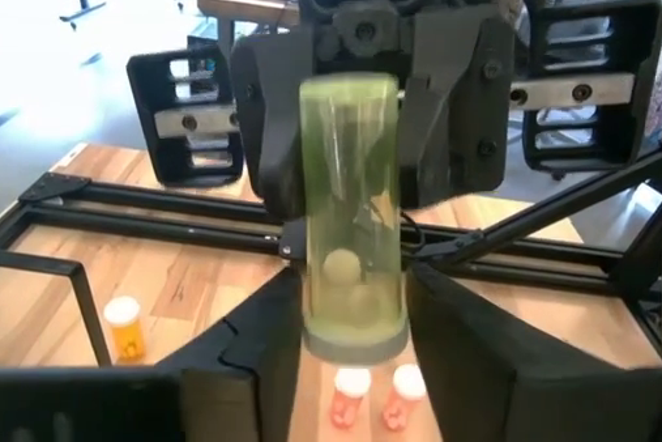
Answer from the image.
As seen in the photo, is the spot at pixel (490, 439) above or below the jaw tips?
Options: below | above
below
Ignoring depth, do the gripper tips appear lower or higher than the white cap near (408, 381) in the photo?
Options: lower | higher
higher
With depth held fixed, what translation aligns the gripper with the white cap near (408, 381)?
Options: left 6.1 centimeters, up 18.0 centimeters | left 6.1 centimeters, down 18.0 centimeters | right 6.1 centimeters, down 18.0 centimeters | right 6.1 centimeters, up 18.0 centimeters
right 6.1 centimeters, down 18.0 centimeters
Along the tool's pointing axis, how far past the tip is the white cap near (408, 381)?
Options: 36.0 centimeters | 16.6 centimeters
16.6 centimeters
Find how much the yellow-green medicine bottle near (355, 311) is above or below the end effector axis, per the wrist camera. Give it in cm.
Down 0.1 centimeters
